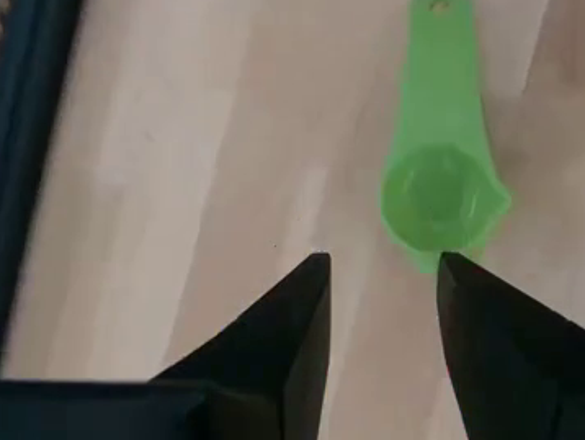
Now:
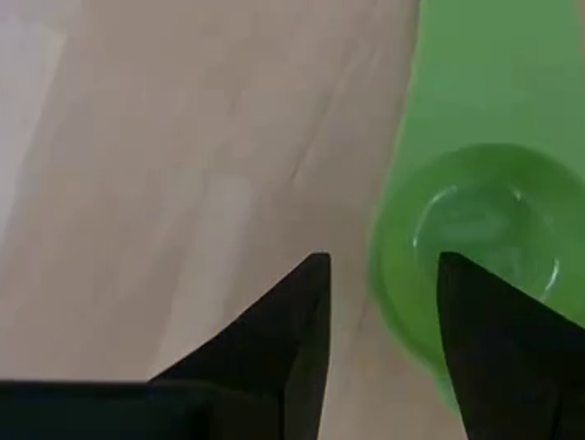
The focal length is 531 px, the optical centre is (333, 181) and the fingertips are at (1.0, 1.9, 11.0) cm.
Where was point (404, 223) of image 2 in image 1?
[397, 188]
